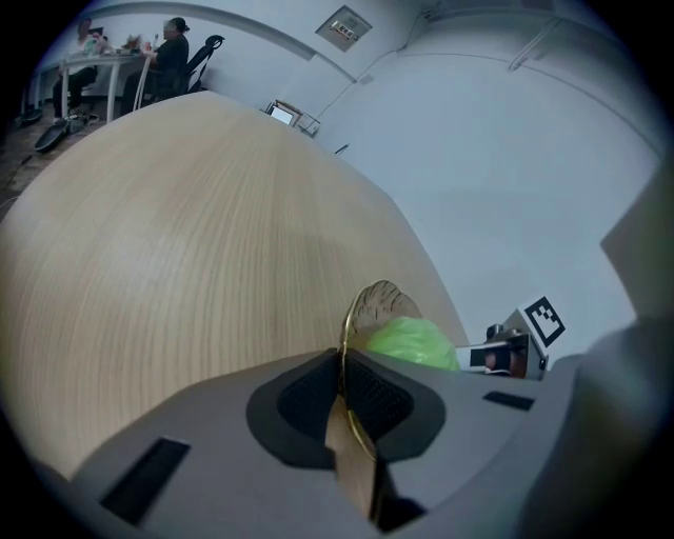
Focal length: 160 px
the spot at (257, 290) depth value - 15.0 cm
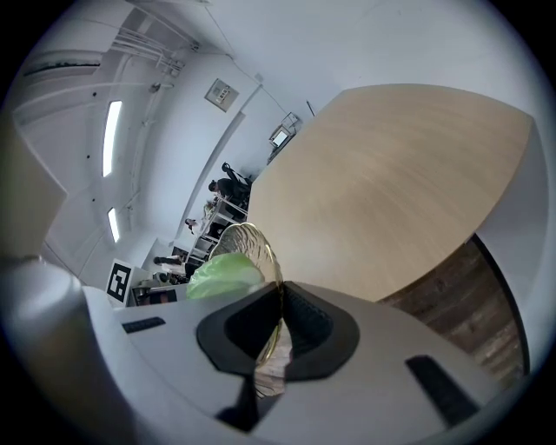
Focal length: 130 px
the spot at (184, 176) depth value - 277.8 cm
